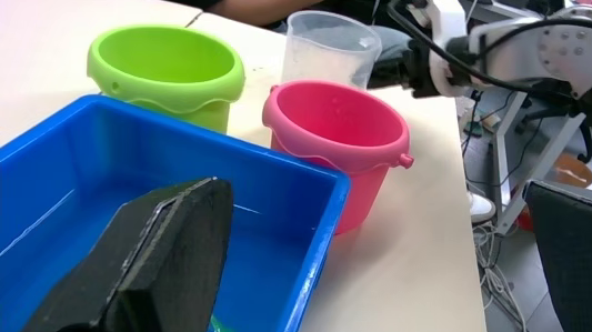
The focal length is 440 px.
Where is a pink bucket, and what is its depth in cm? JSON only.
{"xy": [327, 123], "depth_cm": 38.9}
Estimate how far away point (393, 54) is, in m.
0.467
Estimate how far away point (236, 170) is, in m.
0.315
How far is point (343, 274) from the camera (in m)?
0.347
